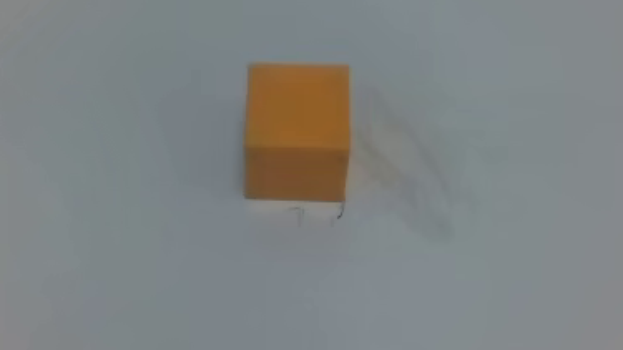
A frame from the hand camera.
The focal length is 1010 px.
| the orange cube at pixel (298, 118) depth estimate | 36 cm |
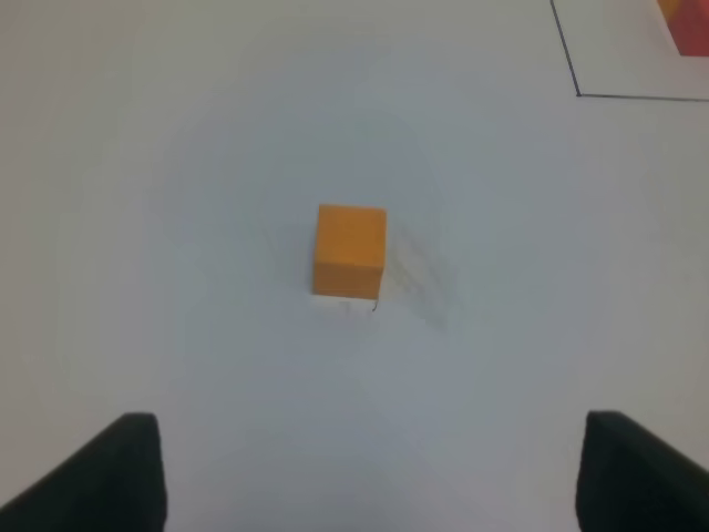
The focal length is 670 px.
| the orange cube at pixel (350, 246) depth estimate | 36 cm |
